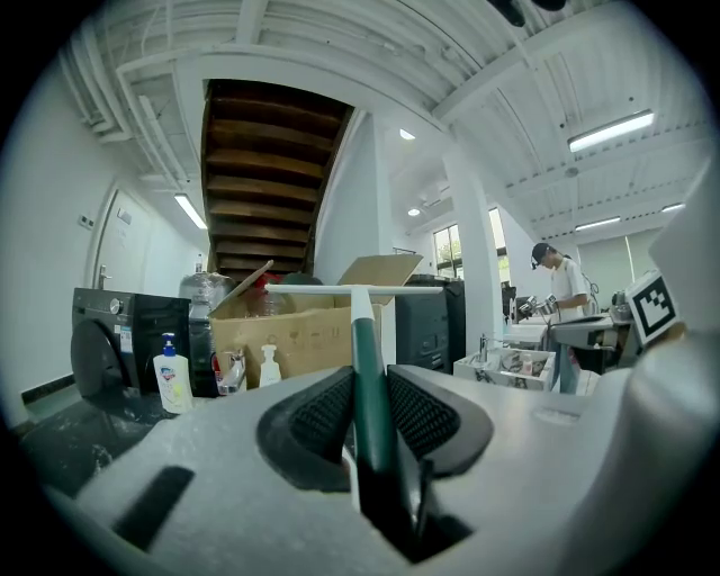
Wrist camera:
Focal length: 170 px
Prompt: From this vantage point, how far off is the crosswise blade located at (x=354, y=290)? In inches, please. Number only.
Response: 6.4

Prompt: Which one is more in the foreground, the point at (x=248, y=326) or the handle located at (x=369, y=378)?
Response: handle located at (x=369, y=378)

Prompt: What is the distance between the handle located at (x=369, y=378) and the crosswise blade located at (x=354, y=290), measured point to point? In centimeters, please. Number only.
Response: 8.5

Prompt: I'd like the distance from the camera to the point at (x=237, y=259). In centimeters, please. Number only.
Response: 193.9

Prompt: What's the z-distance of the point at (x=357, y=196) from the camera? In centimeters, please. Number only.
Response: 118.5

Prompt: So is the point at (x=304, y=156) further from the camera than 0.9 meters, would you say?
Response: yep

